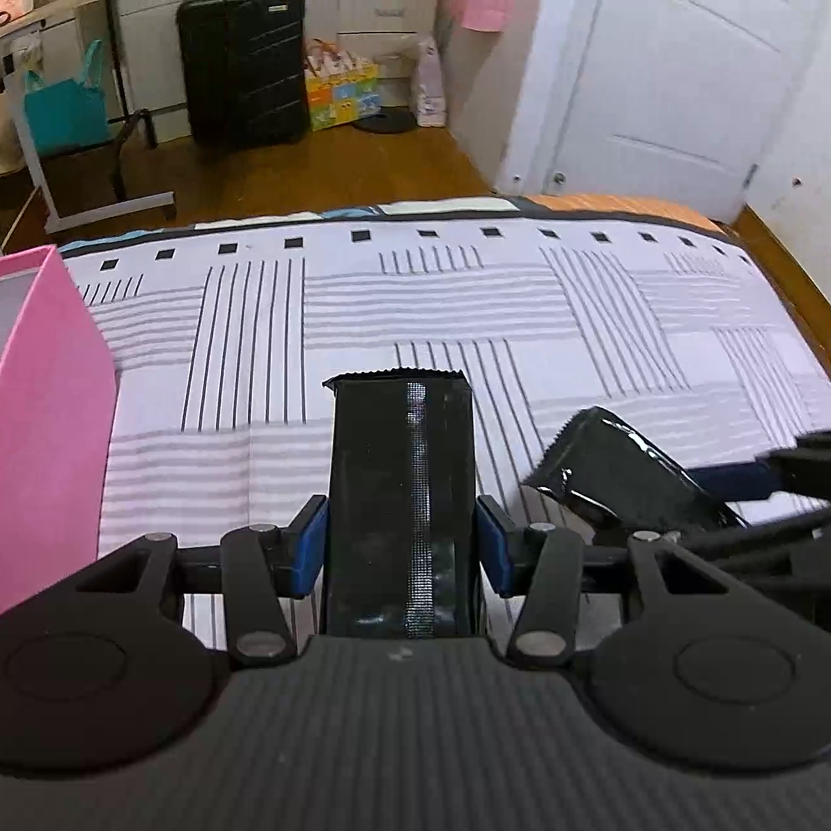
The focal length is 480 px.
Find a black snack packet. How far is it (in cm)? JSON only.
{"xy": [402, 461], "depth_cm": 14.8}
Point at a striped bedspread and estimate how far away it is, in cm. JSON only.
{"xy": [520, 307], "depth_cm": 33.3}
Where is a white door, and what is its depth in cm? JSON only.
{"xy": [661, 96], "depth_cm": 96.1}
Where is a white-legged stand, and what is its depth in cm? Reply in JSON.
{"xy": [38, 170], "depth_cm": 82.6}
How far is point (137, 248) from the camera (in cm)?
35.7
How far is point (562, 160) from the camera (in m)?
1.138
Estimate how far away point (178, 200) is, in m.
1.115
